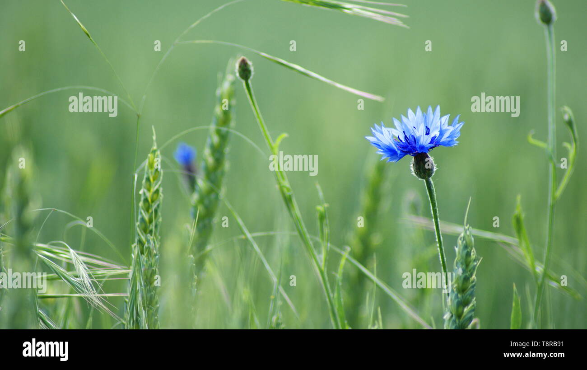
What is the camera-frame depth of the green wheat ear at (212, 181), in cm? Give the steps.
Edge pixels: (235, 73), (193, 260)
Real size across the line of sight ≈ 9.7 cm
Size in the image = √((235 − 193)² + (260 − 73)²) = 192 px
Focal length ≈ 2160 px
Depth = focal length × real size / size in the image = 2160 × 9.7 / 192 = 109.1 cm
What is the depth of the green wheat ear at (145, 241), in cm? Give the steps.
Edge pixels: (152, 128), (146, 328)
Real size across the line of sight ≈ 9.4 cm
Size in the image = √((152 − 146)² + (328 − 128)²) = 200 px
Depth = focal length × real size / size in the image = 2160 × 9.4 / 200 = 101.5 cm
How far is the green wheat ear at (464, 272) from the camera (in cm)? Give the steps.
Edge pixels: (469, 200), (461, 329)
Real size across the line of sight ≈ 6.0 cm
Size in the image = √((469 − 461)² + (329 − 200)²) = 129 px
Depth = focal length × real size / size in the image = 2160 × 6.0 / 129 = 100.5 cm
